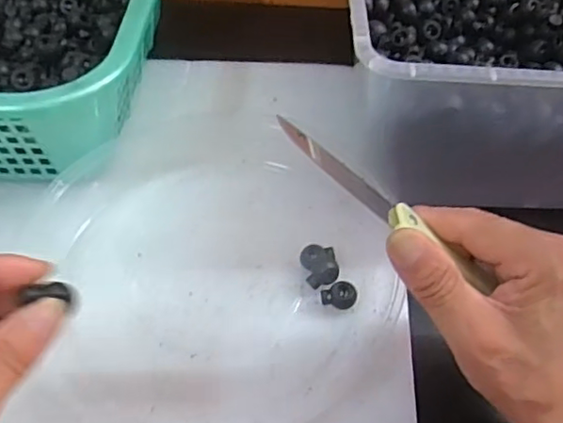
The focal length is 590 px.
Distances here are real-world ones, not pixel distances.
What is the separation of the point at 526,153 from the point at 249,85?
0.249m

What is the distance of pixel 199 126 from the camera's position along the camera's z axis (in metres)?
0.489

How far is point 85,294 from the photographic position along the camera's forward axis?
38.5cm

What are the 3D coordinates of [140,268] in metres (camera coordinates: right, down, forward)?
(-0.090, 0.038, 0.401)

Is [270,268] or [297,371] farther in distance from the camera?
[270,268]

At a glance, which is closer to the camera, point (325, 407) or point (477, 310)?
point (477, 310)

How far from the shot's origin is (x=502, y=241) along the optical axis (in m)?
0.267

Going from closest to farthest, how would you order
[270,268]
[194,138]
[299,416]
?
[299,416] < [270,268] < [194,138]

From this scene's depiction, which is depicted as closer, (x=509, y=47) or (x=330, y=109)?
(x=509, y=47)

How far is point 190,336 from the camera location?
37.1cm

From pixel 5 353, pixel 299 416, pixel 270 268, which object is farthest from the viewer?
pixel 270 268

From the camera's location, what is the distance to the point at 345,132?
0.476 meters

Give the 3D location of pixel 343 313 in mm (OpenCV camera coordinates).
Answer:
(40, 64, 374)

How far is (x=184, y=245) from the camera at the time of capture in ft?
1.364

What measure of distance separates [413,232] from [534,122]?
0.141m

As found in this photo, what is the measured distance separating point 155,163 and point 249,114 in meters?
0.088

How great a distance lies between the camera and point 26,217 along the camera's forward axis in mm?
419

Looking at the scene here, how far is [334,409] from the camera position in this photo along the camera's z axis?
1.103 ft

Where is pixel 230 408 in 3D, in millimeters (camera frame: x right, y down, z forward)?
(-28, 111, 341)

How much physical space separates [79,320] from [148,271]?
0.051 metres

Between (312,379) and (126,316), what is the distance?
12.1 cm

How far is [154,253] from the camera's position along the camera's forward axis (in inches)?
16.18

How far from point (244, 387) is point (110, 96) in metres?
0.218
